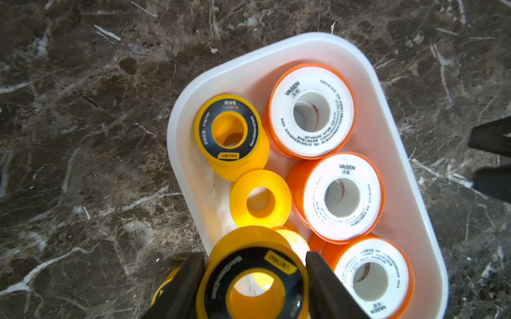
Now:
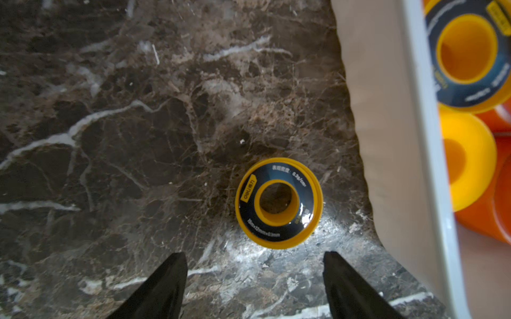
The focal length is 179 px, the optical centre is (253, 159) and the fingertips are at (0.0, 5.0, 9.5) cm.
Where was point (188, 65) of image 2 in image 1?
[111, 215]
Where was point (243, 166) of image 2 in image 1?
[161, 276]
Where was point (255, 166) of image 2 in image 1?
[169, 275]
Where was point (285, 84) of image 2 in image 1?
[183, 215]
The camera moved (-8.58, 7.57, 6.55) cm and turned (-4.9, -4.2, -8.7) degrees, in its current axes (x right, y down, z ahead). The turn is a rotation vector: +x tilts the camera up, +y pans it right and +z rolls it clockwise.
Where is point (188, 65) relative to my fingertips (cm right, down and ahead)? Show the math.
Same point in image 1: (111, 215)
Lens distortion: small, but non-square pixels can throw off triangulation
Estimated depth ≈ 12.2 cm
Right of the camera ≈ -4.4 cm
Down from the camera ≈ -6.0 cm
Offset = (right, down, depth) - fingertips = (-4.4, -6.0, 12.2) - (0.0, 5.0, 9.5) = (-4.4, -11.0, 2.7) cm
Would closing now pinch that exact spot? no
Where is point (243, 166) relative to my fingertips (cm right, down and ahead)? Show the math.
Same point in image 1: (161, 276)
Lens distortion: small
Without the rotation = (161, 276) rotated by (4.9, 4.2, 8.7) degrees = (167, 239)
Disparity in x = 167 - 243 = -76 px
Pixels from centre = 167 - 253 = -86 px
Depth = (focal length · move right - pixels from centre · move ahead) / disparity = (179 · (-8.58) - (-86) · 6.55) / (-76) = (-1535.82 - (-563.3)) / (-76) = -972.52 / (-76) = 12.8 cm
Right of the camera = (x - centre x) · depth / focal length = (243 - 253) · 12.8 / 179 = -0.7 cm
Down from the camera = (y - centre y) · depth / focal length = (166 - 159) · 12.8 / 179 = 0.5 cm
Offset = (right, down, depth) - fingertips = (-0.7, 0.5, 12.8) - (0.0, 5.0, 9.5) = (-0.7, -4.5, 3.3) cm
Would closing now pinch that exact spot? no
